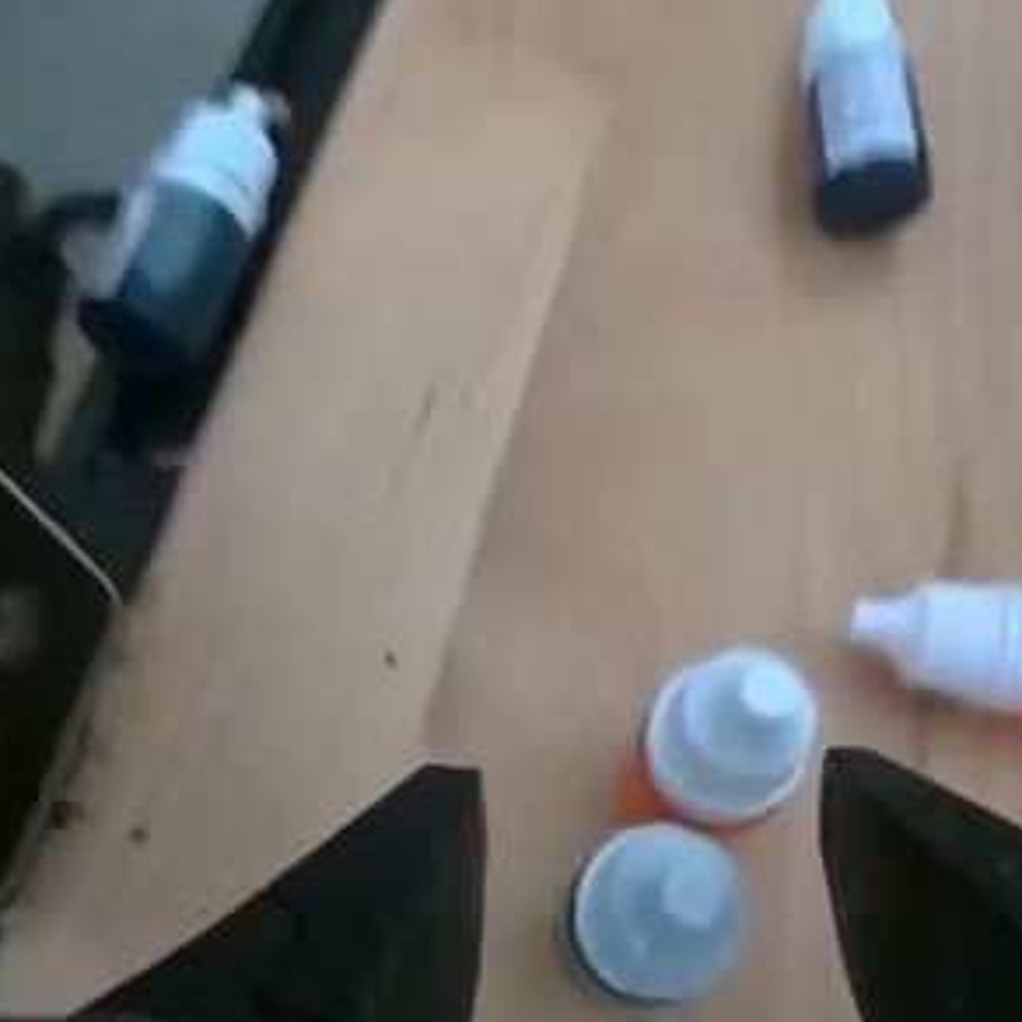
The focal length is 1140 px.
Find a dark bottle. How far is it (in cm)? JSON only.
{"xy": [180, 222], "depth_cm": 16.6}
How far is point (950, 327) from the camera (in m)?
0.18
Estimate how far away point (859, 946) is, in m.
0.09
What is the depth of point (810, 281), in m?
0.18
